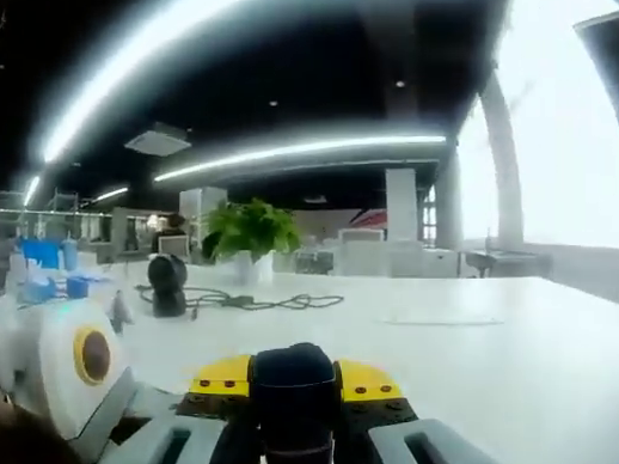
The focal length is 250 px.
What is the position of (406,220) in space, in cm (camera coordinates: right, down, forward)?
(180.8, -21.6, 445.9)

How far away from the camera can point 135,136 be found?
281.1 centimetres

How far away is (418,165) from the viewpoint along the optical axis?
4.482 m

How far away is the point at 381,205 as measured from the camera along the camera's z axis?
189.95 inches

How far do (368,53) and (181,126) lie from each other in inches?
101.89

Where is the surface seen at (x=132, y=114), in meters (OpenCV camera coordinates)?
(-2.255, -1.525, 2.382)

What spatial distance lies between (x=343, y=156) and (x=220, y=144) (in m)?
2.096

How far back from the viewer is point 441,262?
2293 millimetres

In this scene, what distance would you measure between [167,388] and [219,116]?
3358 mm

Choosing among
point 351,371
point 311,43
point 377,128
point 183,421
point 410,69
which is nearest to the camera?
point 183,421

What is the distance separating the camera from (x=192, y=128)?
3099 millimetres

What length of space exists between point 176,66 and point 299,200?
3.522 meters

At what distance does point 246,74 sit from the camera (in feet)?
7.148

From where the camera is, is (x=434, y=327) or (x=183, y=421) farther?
(x=434, y=327)

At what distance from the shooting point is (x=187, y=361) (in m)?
0.294

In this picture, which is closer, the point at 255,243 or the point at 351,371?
the point at 351,371

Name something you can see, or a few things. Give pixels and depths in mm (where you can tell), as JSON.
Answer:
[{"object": "black cap", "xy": [294, 377], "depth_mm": 80}, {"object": "potted plant", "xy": [246, 237], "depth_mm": 826}, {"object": "black cable", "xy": [239, 300]}]

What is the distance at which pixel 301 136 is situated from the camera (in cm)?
367.1
